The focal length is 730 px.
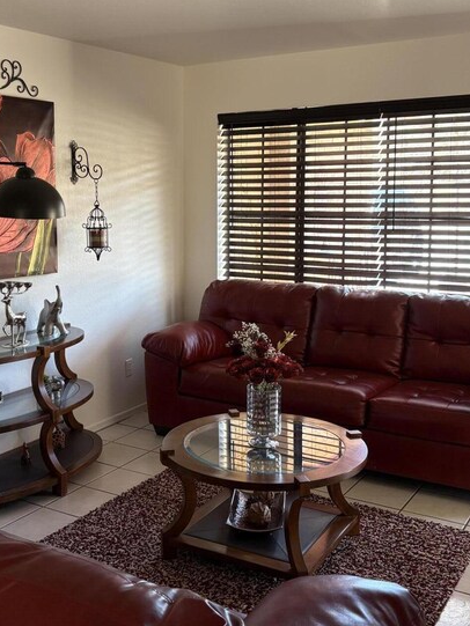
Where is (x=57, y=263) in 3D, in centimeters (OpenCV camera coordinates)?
(-110, -31, 445)

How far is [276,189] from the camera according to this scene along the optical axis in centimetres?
537

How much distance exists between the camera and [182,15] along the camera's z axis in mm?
3793

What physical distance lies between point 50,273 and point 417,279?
240 cm

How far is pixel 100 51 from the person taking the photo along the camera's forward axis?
4632mm

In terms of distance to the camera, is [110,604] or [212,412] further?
[212,412]

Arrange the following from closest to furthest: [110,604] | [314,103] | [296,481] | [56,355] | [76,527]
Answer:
1. [110,604]
2. [296,481]
3. [76,527]
4. [56,355]
5. [314,103]

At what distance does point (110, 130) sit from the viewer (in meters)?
4.80

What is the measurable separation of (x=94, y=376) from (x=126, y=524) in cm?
151

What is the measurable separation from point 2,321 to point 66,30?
5.65ft

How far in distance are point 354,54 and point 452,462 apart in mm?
2676

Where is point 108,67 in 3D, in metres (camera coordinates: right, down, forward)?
(-0.84, -1.63, 4.72)

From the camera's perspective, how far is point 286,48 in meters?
4.83

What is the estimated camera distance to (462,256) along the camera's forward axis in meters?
4.78

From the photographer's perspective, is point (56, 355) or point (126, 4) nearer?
point (126, 4)

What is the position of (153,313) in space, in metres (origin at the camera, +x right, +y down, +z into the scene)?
(-0.61, 0.00, 5.44)

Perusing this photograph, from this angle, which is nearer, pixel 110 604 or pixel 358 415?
pixel 110 604

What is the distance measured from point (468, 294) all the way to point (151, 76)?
8.67ft

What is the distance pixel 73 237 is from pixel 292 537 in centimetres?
243

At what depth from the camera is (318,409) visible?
13.8 ft

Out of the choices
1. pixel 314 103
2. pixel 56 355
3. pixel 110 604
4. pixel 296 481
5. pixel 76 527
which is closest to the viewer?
pixel 110 604

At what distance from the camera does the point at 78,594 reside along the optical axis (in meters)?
1.21

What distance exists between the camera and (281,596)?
1.80 meters
